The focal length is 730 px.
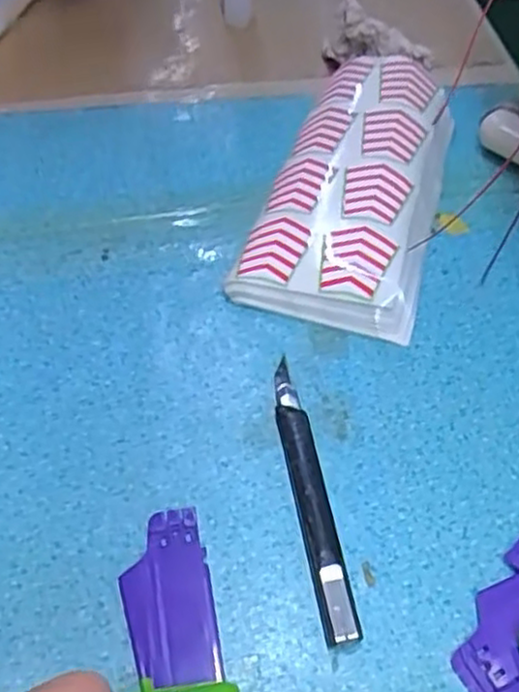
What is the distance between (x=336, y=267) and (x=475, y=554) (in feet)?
0.561

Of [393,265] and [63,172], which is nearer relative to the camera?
[393,265]

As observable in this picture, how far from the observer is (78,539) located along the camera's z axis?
0.337 metres

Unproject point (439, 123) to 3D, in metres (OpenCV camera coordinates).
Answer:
(0.120, -0.146, 0.485)

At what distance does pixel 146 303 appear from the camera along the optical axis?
16.70 inches

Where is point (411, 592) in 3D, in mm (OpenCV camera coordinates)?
(69, 113, 321)

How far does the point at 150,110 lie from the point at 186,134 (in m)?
0.037

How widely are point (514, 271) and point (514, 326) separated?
43mm

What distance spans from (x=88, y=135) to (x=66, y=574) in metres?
0.301

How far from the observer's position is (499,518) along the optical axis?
0.343 meters

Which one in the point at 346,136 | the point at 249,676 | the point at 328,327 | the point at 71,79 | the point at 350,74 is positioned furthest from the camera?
the point at 71,79

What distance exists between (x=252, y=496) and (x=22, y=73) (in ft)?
1.300

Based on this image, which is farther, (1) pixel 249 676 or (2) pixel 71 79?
(2) pixel 71 79

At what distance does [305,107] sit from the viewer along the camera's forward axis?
527mm

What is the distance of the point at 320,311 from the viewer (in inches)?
16.16

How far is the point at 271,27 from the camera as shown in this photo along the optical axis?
64.9cm

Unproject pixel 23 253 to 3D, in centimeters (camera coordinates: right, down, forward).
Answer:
(-13.6, -5.3, 44.3)

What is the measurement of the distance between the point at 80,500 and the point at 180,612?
7.3cm

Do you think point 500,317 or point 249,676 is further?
point 500,317

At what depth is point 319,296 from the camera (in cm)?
40.9

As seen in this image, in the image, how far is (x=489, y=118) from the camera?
497mm

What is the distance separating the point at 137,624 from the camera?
1.033 feet

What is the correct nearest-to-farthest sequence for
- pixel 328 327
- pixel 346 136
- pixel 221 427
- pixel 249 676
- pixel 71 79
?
1. pixel 249 676
2. pixel 221 427
3. pixel 328 327
4. pixel 346 136
5. pixel 71 79
